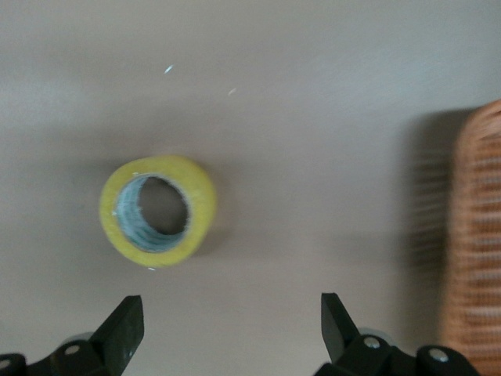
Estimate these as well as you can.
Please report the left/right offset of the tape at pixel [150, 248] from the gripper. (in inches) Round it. left 4 in
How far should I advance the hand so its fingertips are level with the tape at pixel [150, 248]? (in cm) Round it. about 14 cm
